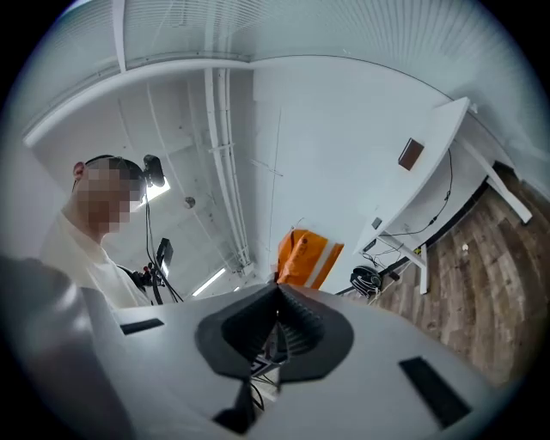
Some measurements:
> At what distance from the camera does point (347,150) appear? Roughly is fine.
1.20 m
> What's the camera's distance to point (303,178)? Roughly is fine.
1.78 m
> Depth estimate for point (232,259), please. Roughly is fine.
5.01 m
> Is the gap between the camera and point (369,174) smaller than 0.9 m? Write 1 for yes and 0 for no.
0
